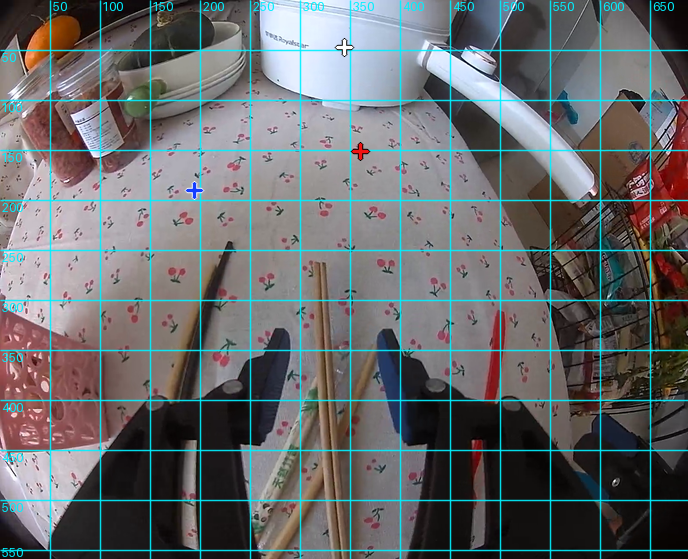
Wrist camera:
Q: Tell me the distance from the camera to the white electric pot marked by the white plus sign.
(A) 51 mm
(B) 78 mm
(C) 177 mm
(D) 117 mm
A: C
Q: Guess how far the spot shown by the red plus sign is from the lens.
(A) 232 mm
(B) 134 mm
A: A
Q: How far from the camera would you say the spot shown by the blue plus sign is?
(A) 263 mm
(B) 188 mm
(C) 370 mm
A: B
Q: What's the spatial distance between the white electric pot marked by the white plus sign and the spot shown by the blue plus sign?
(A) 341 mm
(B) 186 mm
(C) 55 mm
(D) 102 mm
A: B
